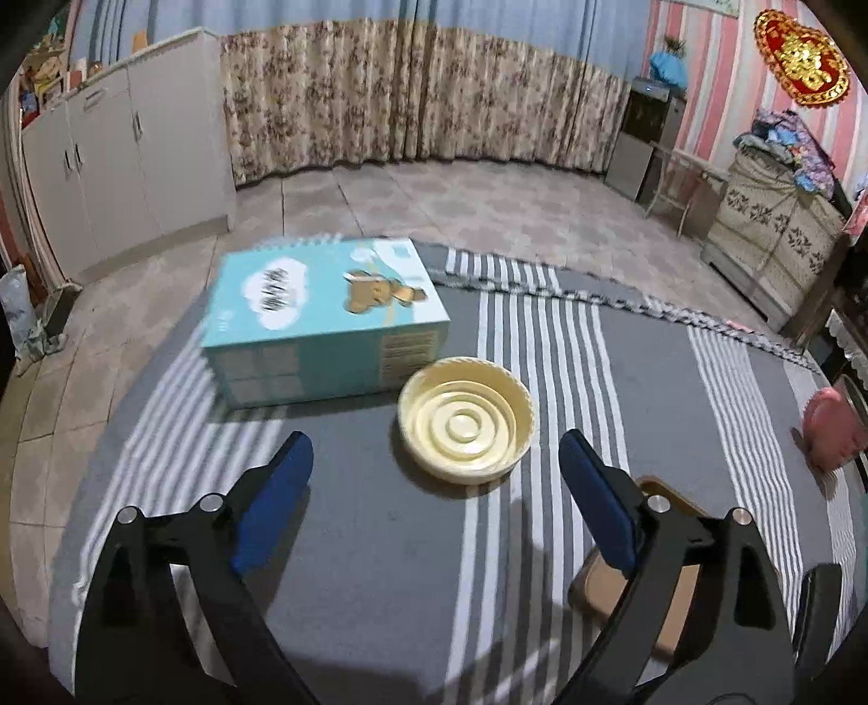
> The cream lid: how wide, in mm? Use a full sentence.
The cream lid measures 58 millimetres across.
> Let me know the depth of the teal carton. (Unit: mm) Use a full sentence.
In camera coordinates, the teal carton has a depth of 124 millimetres.
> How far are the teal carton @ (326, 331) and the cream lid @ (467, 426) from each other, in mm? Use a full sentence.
The estimated distance from the cream lid to the teal carton is 69 millimetres.
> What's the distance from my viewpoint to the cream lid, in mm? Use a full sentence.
Along the camera's viewing axis, the cream lid is 138 millimetres out.
